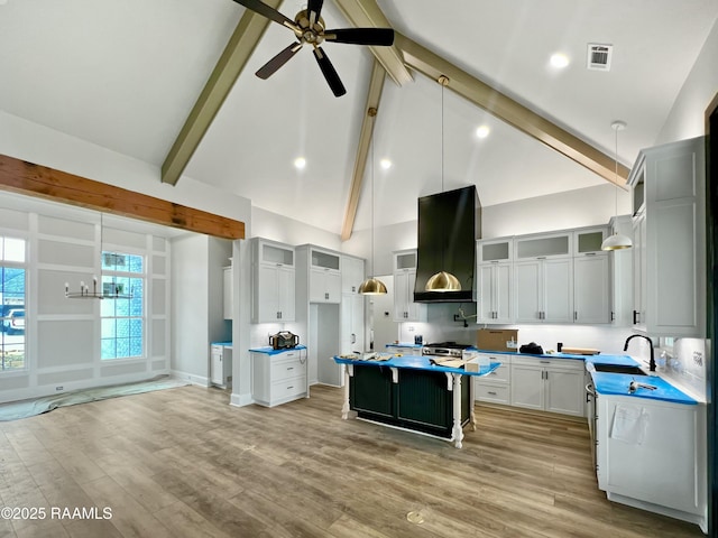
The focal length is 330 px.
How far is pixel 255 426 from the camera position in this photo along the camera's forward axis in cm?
453

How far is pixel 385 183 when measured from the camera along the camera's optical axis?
6570 mm

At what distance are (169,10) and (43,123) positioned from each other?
1860 mm

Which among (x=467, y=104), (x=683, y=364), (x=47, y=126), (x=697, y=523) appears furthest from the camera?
(x=467, y=104)

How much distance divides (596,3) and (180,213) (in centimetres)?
513

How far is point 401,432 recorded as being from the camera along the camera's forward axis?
169 inches

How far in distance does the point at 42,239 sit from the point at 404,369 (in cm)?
715

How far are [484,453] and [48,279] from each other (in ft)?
26.3

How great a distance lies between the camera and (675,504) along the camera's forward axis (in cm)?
249

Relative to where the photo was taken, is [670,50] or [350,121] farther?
[350,121]

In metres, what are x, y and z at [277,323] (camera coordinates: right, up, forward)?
(-1.50, -1.01, 6.12)

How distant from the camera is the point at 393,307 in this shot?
24.2ft

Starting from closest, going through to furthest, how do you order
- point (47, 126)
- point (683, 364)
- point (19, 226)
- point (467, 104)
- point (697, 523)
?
point (697, 523), point (683, 364), point (47, 126), point (467, 104), point (19, 226)

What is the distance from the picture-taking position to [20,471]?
3312 mm

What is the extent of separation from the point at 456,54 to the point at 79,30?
3.78m

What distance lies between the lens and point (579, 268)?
493 centimetres

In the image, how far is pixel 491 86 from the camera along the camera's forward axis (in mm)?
4090

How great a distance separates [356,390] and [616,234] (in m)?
3.74

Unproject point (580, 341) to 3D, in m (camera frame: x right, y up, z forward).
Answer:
(3.46, -1.13, 5.17)

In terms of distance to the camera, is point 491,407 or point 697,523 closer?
point 697,523

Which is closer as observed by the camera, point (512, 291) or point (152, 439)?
point (152, 439)

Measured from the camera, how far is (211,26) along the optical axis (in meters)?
3.46

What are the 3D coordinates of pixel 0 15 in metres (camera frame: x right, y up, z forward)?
(-2.97, 2.10, 2.74)
